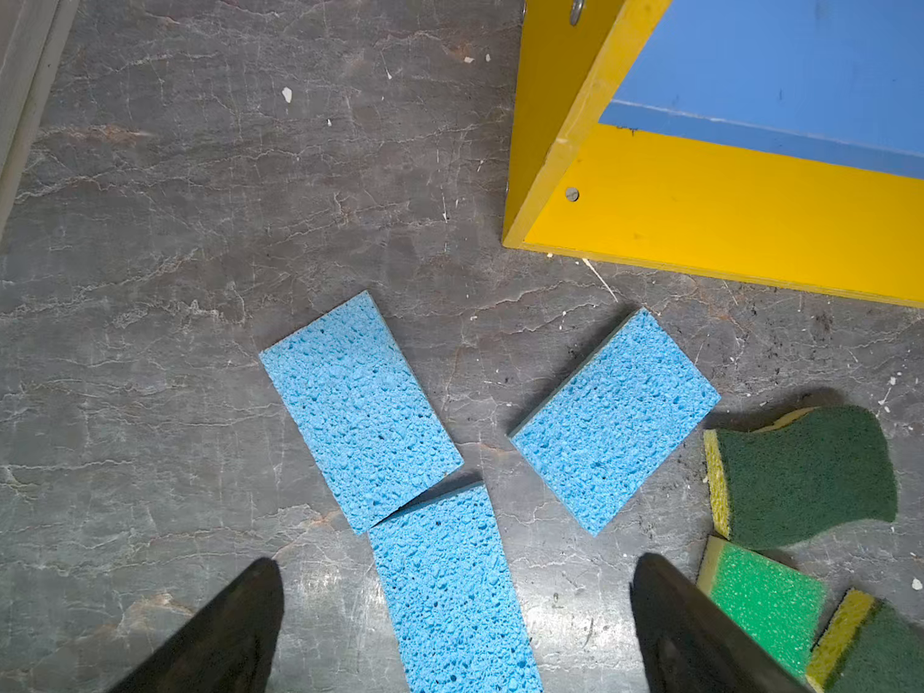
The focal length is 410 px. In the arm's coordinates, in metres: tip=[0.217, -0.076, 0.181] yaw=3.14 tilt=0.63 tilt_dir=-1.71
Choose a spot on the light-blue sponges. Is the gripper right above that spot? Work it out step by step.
Light-blue sponges: at (455, 607)
Going straight down, the gripper lands at: (435, 484)
Offset right in the image: about 0.012 m
Offset up in the image: about -0.067 m
Image right, in the arm's axes = (cos(yaw), sin(yaw)) = (cos(3.14), sin(3.14)) = (-1.000, 0.002)
Image up, in the arm's axes = (-sin(yaw), cos(yaw)) = (-0.002, -1.000)
Move = offset right * image right + offset up * image up = 0.012 * (-1.000, 0.002) + (-0.067) * (-0.002, -1.000) = (-0.012, 0.067) m
Target = tip + move = (0.217, -0.076) + (-0.012, 0.067) = (0.205, -0.009) m
Distance to move = sqrt((-0.012)^2 + 0.067^2) = 0.068 m
Lined up (within 0.02 m)? 0.068 >= 0.02, so no
